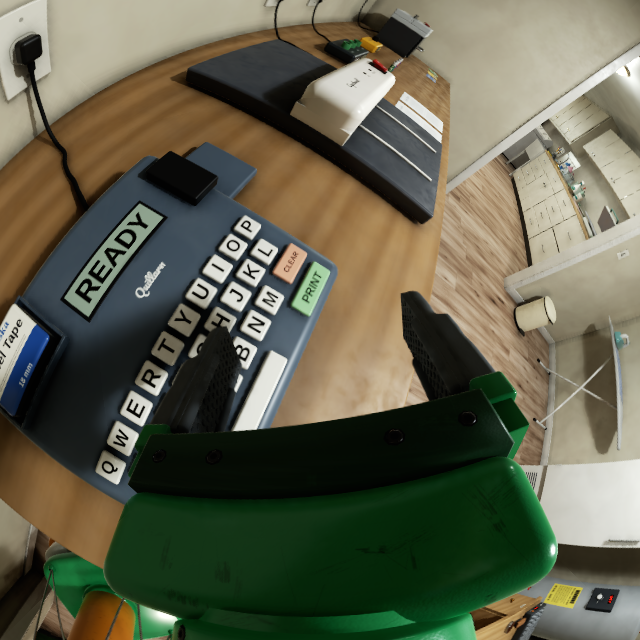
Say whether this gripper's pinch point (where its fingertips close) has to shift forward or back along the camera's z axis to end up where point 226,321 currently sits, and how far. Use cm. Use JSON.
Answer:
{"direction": "forward", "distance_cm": 4.4}

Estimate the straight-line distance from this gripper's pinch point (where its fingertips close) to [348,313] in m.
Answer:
0.16

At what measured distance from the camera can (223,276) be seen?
0.21 meters

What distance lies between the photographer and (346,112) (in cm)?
29.8

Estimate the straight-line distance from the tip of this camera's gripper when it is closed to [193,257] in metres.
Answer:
0.12

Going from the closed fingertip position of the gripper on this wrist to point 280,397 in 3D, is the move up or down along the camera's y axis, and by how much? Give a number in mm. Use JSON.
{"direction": "down", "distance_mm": 53}

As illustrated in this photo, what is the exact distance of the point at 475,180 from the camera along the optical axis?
2726 mm

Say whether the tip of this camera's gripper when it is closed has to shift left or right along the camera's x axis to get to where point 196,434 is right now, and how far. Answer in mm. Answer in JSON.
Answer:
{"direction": "left", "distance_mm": 32}

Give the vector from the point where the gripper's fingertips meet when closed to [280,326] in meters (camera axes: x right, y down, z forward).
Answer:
(-0.029, -0.001, 0.067)

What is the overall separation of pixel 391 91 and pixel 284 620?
3.007 feet

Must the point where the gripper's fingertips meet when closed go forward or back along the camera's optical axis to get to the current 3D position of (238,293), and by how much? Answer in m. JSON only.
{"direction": "forward", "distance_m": 0.054}

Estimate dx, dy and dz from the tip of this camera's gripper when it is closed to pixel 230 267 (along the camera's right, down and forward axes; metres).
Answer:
(-0.068, -0.047, 0.057)

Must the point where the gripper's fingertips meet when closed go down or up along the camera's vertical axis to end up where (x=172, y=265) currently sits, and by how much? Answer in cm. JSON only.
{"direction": "up", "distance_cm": 4.8}

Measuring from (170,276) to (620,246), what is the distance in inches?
106.32

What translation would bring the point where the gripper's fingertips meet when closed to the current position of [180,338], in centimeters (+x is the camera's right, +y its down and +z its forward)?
(-9.7, 0.7, 3.1)

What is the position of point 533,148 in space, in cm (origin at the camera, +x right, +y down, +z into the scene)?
(368.6, -296.1, 324.0)

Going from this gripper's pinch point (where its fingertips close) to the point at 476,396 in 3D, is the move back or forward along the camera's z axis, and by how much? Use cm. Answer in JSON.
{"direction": "back", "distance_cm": 9.3}

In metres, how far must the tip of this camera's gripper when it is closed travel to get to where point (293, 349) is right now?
0.07

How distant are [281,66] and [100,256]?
465mm

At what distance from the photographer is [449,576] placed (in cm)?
2.8
